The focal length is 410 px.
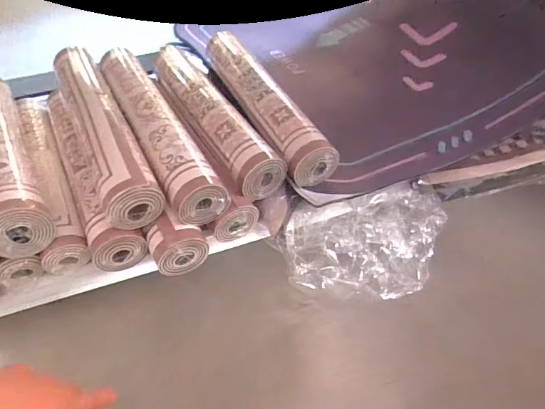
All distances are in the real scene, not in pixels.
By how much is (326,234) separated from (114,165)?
41.4 centimetres

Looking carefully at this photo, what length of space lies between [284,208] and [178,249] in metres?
0.215

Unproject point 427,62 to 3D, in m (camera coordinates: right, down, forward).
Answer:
(0.378, -0.350, 1.036)

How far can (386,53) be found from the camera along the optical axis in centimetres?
103.8

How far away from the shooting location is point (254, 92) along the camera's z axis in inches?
33.50

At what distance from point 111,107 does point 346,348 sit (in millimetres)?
675

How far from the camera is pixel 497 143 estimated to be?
96.2 centimetres

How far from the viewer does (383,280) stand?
82.5 cm

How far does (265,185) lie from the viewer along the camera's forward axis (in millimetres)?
749

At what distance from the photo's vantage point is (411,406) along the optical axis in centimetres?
80.1

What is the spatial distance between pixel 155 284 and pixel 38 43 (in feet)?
3.388

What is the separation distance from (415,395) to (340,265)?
0.284m

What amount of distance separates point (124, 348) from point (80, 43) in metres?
1.172

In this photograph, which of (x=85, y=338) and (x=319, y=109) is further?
(x=319, y=109)

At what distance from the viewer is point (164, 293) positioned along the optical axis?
86.1 cm

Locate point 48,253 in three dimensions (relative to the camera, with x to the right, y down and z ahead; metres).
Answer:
(-0.379, 0.082, 0.658)

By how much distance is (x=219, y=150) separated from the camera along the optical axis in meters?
0.764

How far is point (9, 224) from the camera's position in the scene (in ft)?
1.928

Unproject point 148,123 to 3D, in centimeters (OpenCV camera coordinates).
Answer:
(-23.2, -15.1, 74.4)

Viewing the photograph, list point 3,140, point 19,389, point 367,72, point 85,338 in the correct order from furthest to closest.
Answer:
point 367,72 > point 85,338 > point 3,140 > point 19,389

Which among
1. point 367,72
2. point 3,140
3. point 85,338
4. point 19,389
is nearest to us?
point 19,389

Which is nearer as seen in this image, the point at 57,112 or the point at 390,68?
the point at 57,112
